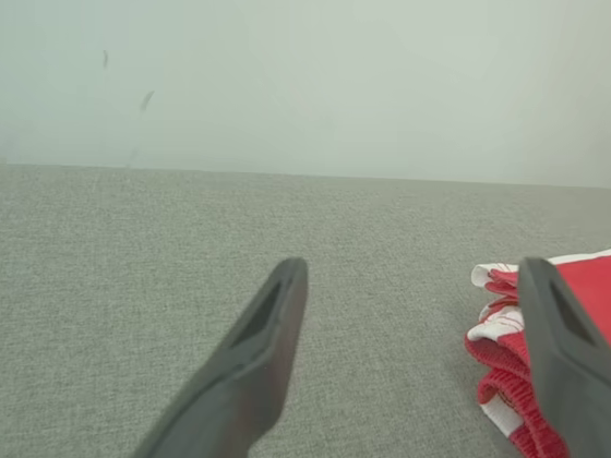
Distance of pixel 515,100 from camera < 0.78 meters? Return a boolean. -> true
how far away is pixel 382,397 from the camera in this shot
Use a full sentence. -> In this image, the depth of pixel 382,397 is roughly 0.238 meters.
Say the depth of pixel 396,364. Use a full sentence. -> The camera is separated from pixel 396,364 by 0.256 meters.
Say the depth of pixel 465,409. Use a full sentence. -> The camera sees pixel 465,409 at a depth of 0.238 meters.
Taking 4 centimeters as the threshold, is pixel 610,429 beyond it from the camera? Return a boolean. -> true
